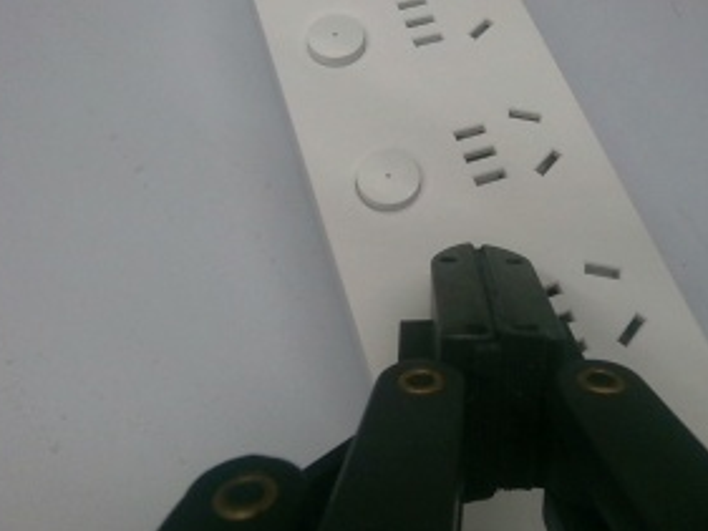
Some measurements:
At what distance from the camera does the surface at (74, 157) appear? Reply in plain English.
I'd estimate 16.7 centimeters.
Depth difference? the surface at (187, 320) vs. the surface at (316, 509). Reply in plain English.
I'd say 8.5 centimeters.
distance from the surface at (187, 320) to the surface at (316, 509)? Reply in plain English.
I get 9.4 centimeters.
